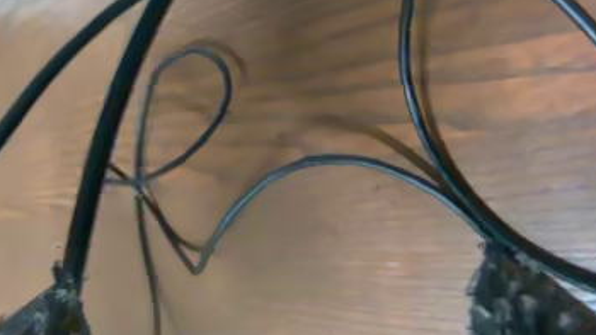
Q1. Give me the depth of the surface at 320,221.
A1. Close to 299mm.

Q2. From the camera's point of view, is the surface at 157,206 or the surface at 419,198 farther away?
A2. I think the surface at 157,206.

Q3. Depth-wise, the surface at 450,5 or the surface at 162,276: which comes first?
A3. the surface at 450,5

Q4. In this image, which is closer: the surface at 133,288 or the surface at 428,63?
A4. The surface at 428,63 is nearer.

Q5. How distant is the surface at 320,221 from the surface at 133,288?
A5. About 226mm apart.

